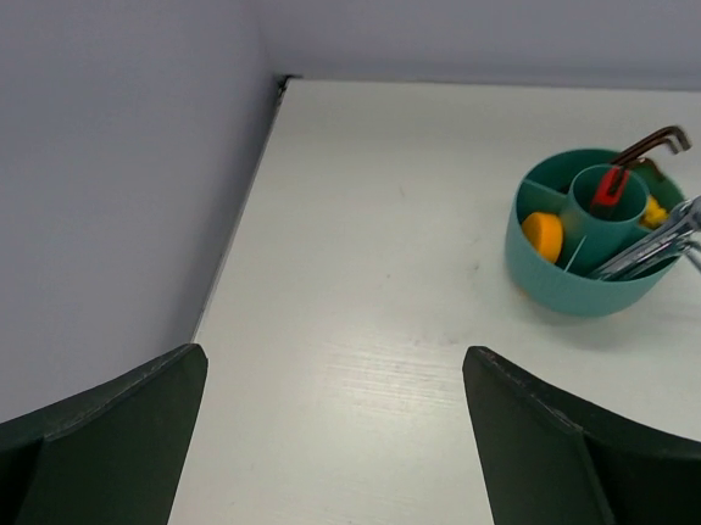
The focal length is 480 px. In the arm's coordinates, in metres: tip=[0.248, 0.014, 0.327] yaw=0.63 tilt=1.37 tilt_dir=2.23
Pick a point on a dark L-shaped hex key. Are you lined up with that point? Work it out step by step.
Dark L-shaped hex key: pixel (649, 140)
Where the gripper would land if lowered straight down: (392, 482)
Offset right in the picture ≈ 0.253 m
Offset up in the picture ≈ 0.277 m
Picture right, in the arm's axes = (cos(yaw), sin(yaw)) = (cos(0.63), sin(0.63)) = (0.808, 0.589)
Picture up, in the arm's axes = (-sin(yaw), cos(yaw)) = (-0.589, 0.808)
Move = offset right × picture right + offset up × picture up = 0.253 × (0.808, 0.589) + 0.277 × (-0.589, 0.808) = (0.041, 0.373) m
Target = tip + move = (0.248, 0.014) + (0.041, 0.373) = (0.289, 0.387) m
Distance to move = √(0.041² + 0.373²) = 0.375 m
Lined up (within 0.02 m)? 0.375 ≥ 0.02, so no
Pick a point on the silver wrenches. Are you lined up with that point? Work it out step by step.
Silver wrenches: pixel (666, 233)
Where the gripper would land if lowered straight down: (392, 482)
Offset right in the picture ≈ 0.239 m
Offset up in the picture ≈ 0.177 m
Picture right, in the arm's axes = (cos(yaw), sin(yaw)) = (cos(0.63), sin(0.63)) = (0.808, 0.589)
Picture up, in the arm's axes = (-sin(yaw), cos(yaw)) = (-0.589, 0.808)
Move = offset right × picture right + offset up × picture up = 0.239 × (0.808, 0.589) + 0.177 × (-0.589, 0.808) = (0.089, 0.284) m
Target = tip + move = (0.248, 0.014) + (0.089, 0.284) = (0.337, 0.298) m
Distance to move = √(0.089² + 0.284²) = 0.298 m
Lined up (within 0.02 m)? 0.298 ≥ 0.02, so no
